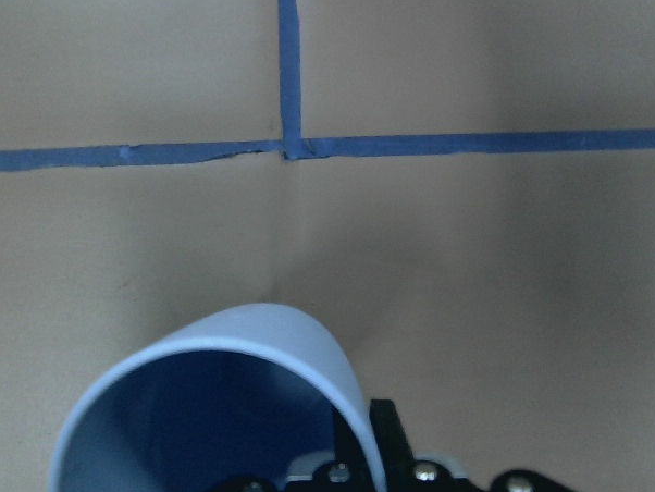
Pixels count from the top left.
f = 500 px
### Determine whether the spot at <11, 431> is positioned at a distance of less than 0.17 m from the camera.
No.

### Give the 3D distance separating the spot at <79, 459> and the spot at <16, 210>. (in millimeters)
143 mm.

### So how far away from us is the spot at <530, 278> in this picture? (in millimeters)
243 mm.

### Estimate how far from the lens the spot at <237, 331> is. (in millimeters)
172 mm.

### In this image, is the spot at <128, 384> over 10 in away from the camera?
No.

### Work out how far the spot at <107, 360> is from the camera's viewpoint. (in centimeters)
23.7 cm.

